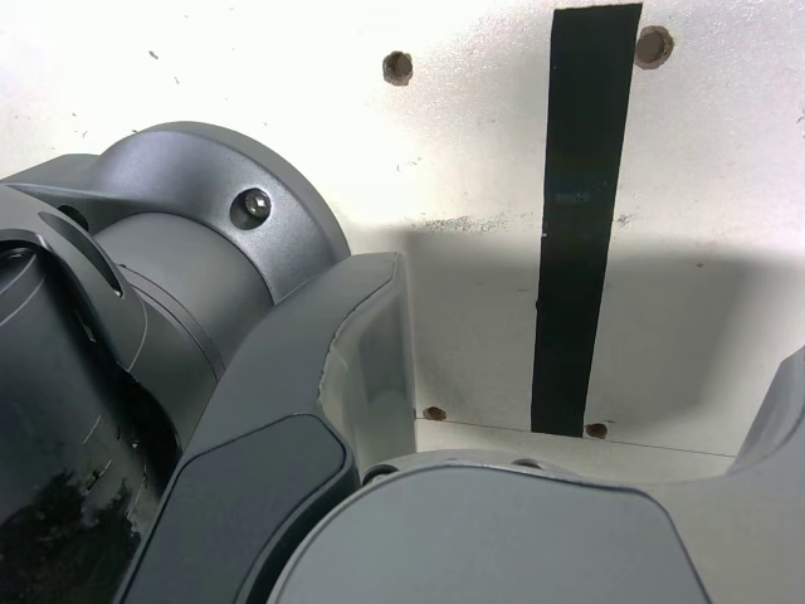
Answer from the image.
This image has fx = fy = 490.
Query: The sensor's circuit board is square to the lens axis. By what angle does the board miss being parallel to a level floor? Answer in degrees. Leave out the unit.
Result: 37
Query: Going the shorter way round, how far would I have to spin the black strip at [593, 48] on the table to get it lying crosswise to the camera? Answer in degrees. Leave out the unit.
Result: 84
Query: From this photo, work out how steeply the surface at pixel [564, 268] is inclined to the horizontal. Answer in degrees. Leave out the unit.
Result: 0
